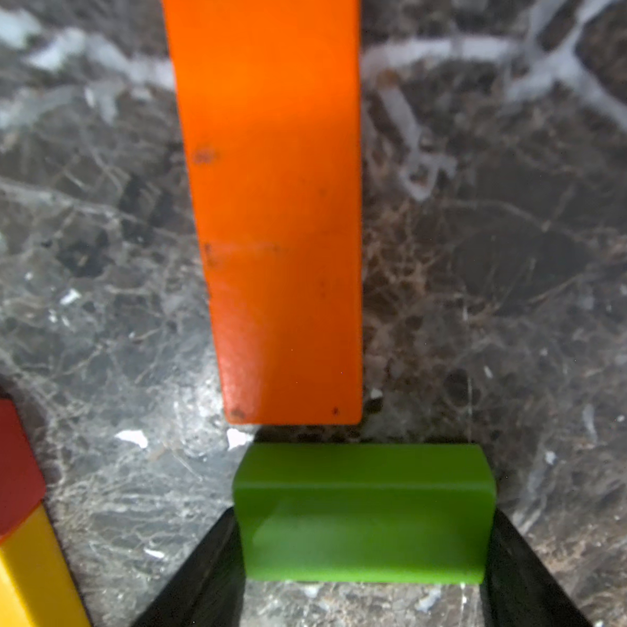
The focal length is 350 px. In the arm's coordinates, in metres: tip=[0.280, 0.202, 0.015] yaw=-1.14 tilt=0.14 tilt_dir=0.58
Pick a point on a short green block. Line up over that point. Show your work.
Short green block: pixel (362, 510)
Spot straight below the gripper: (362, 519)
Gap right in the picture ≈ 0.000 m
Gap up in the picture ≈ 0.013 m
Picture right, in the arm's axes = (cos(yaw), sin(yaw)) = (cos(-1.14), sin(-1.14)) = (0.418, -0.909)
Picture up, in the arm's axes = (-sin(yaw), cos(yaw)) = (0.909, 0.418)
Move = gap right * picture right + gap up * picture up = 0.000 * (0.418, -0.909) + 0.013 * (0.909, 0.418) = (0.012, 0.005) m
Target = tip + move = (0.280, 0.202) + (0.012, 0.005) = (0.292, 0.207) m
Length of the move = sqrt(0.012^2 + 0.005^2) = 0.013 m
Lined up already (within 0.02 m)? 0.013 < 0.02, so yes
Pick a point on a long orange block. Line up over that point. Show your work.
Long orange block: pixel (276, 215)
Spot straight below the gripper: (362, 519)
Gap right in the picture ≈ -0.015 m
Gap up in the picture ≈ 0.074 m
Picture right, in the arm's axes = (cos(yaw), sin(yaw)) = (cos(-1.14), sin(-1.14)) = (0.418, -0.909)
Picture up, in the arm's axes = (-sin(yaw), cos(yaw)) = (0.909, 0.418)
Move = gap right * picture right + gap up * picture up = -0.015 * (0.418, -0.909) + 0.074 * (0.909, 0.418) = (0.061, 0.045) m
Target = tip + move = (0.280, 0.202) + (0.061, 0.045) = (0.341, 0.247) m
Length of the move = sqrt(0.061^2 + 0.045^2) = 0.076 m
Lined up already (within 0.02 m)? 0.076 >= 0.02, so no
